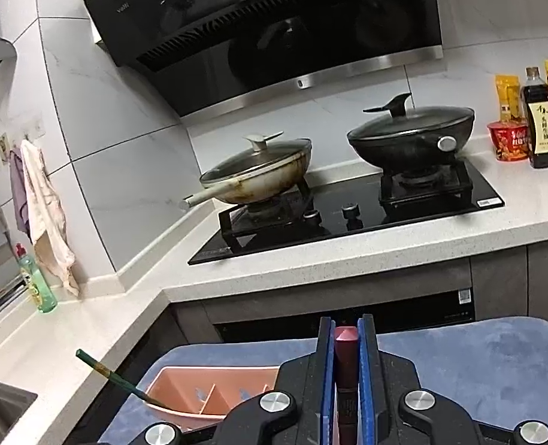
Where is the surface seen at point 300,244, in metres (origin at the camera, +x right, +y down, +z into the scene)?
(0.057, 0.048, 0.813)

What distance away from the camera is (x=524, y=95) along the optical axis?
0.726 meters

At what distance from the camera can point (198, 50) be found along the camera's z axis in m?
1.023

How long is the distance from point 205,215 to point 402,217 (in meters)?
0.768

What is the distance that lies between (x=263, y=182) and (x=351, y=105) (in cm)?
44.7

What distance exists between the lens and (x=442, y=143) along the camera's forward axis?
2.290ft

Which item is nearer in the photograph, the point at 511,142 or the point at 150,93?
the point at 511,142

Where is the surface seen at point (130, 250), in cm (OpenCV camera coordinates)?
(-39.5, 7.0, 95.9)

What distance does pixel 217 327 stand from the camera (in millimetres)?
857

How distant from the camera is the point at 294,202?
1023mm

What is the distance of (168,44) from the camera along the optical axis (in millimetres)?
947

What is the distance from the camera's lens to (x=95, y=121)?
35.34 inches

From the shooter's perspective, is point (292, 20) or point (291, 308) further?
point (292, 20)

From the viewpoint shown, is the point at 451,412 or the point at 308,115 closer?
the point at 451,412

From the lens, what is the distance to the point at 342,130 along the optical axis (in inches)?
45.96

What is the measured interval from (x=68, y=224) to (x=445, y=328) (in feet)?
2.964

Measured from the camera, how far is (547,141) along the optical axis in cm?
72.9

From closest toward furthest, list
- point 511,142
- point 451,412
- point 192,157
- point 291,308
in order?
point 451,412
point 291,308
point 511,142
point 192,157

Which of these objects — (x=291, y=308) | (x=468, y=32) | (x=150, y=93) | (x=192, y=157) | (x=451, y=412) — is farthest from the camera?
(x=192, y=157)

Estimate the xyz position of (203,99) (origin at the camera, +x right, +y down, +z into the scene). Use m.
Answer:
(-0.245, -0.403, 1.176)

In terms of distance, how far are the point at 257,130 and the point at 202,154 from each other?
239 mm

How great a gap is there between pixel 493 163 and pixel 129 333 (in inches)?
40.18

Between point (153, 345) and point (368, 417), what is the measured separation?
794mm
